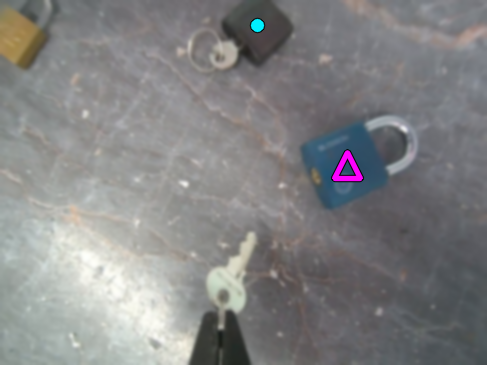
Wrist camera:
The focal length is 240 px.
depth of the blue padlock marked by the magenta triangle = 13cm.
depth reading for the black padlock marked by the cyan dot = 14cm.
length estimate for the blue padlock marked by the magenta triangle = 6cm.
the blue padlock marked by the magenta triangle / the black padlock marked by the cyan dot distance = 9cm.
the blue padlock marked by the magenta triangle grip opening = 4cm.
